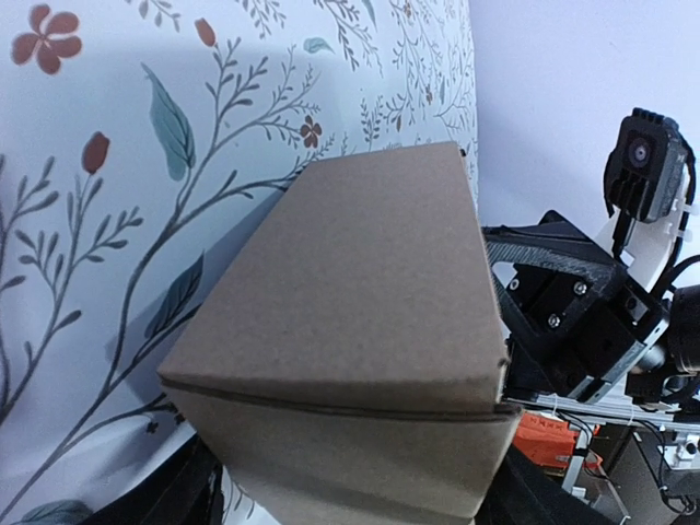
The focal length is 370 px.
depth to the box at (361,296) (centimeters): 7.2
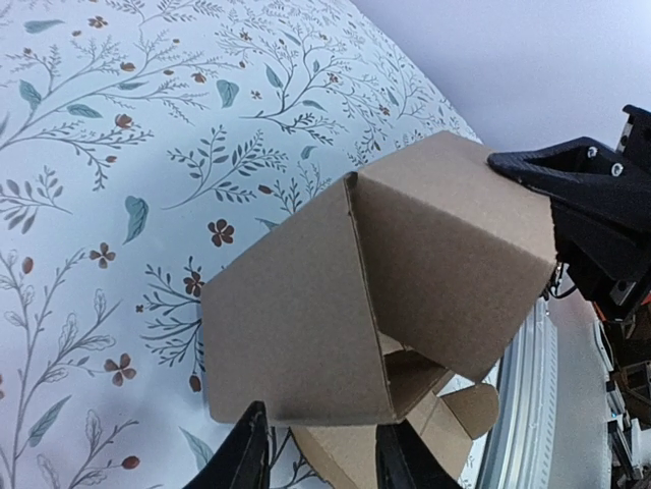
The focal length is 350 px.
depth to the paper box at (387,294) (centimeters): 9.9
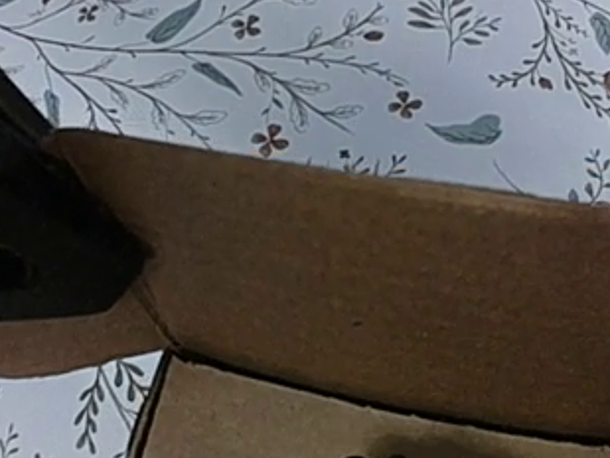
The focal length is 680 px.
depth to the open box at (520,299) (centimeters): 7.7
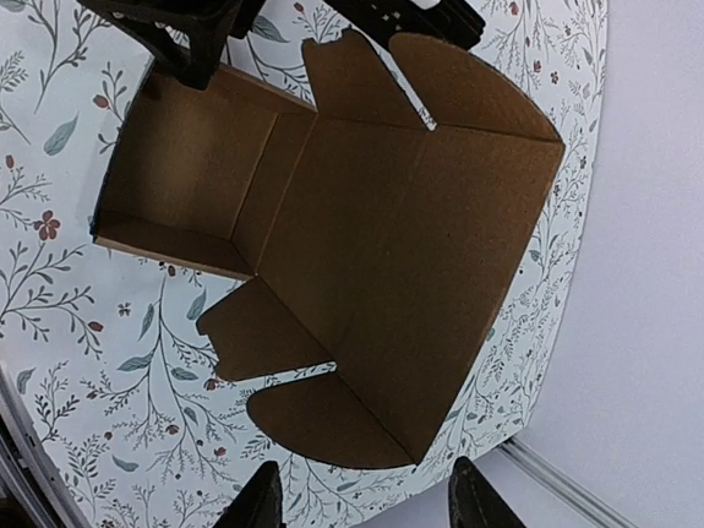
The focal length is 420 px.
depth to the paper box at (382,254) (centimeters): 16.2
